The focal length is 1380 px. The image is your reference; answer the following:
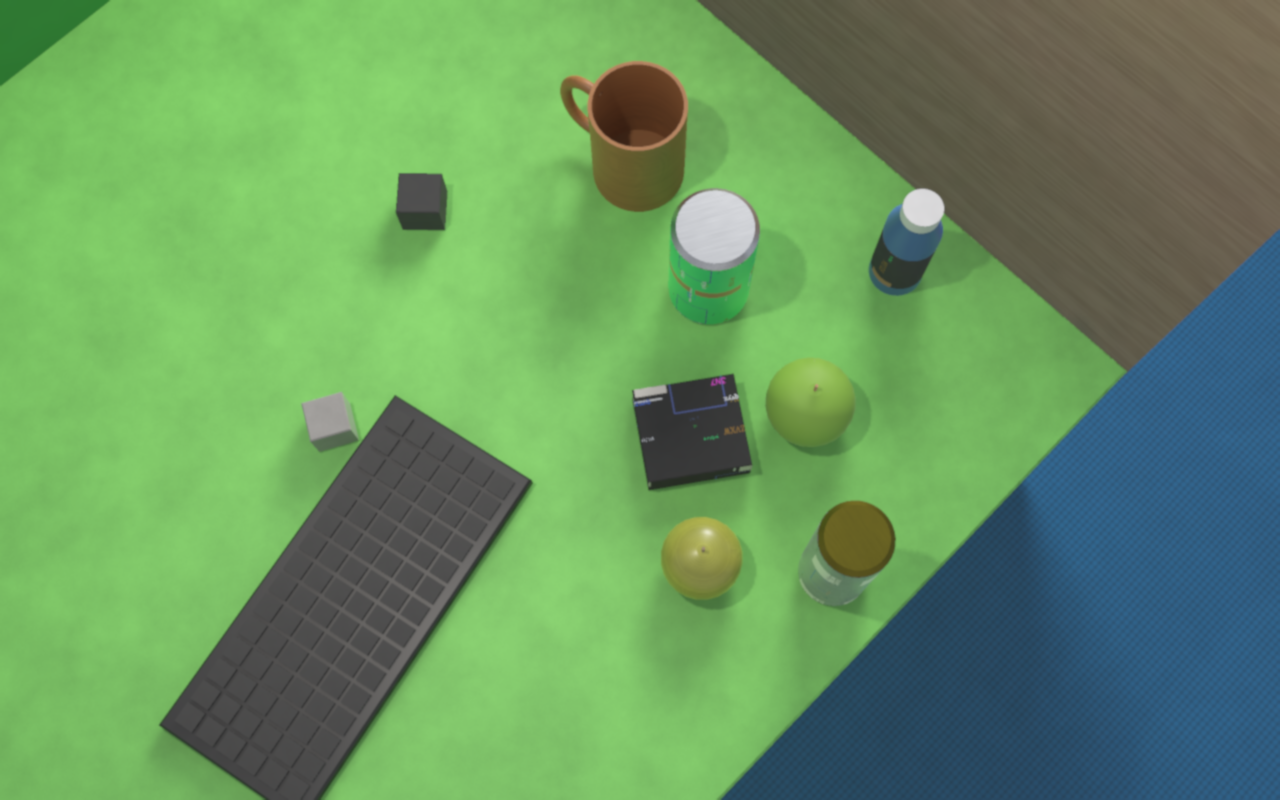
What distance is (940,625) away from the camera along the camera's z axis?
6.353 feet

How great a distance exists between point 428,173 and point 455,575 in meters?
0.33

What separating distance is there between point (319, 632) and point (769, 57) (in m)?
0.91

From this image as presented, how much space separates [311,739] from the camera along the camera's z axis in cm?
100.8

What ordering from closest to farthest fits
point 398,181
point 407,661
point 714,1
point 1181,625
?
point 407,661
point 398,181
point 714,1
point 1181,625

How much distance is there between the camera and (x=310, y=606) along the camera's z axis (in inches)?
40.71

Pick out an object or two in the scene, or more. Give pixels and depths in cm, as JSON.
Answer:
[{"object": "bottle", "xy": [907, 243], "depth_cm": 103.5}, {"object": "block", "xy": [421, 201], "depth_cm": 111.1}]

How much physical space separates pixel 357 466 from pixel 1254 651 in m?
1.41

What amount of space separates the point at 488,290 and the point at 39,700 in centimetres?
46.2

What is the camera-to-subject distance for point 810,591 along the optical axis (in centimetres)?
103.2

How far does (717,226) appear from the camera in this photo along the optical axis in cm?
100.9

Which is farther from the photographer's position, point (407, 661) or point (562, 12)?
point (562, 12)

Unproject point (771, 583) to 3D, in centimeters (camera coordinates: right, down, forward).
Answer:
(10.1, 14.0, 105.4)

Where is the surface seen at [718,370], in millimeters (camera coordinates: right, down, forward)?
(63, -24, 1105)

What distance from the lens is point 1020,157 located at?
1.37 meters

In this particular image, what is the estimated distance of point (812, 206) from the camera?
45.15 inches

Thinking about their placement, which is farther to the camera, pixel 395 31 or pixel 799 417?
pixel 395 31

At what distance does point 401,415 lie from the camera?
42.43 inches
